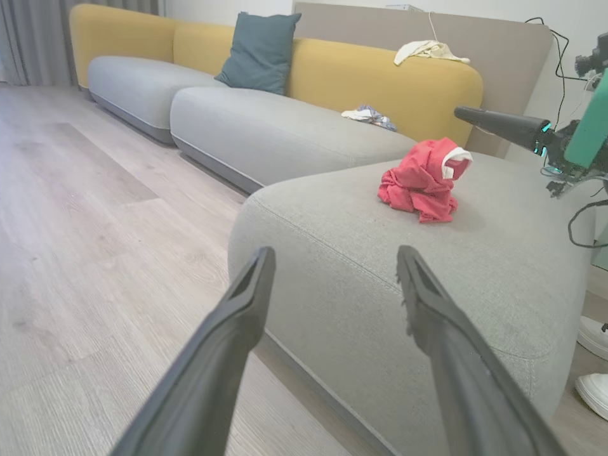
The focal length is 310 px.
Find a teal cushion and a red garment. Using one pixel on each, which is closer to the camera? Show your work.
Teal cushion: at (257, 63), depth ≈ 173.8 cm
Red garment: at (415, 188), depth ≈ 52.4 cm
Depths: 52.4 < 173.8
Closer to the camera: red garment
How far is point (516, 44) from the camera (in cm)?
132.9
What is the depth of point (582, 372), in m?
0.79
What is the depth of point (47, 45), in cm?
246.8
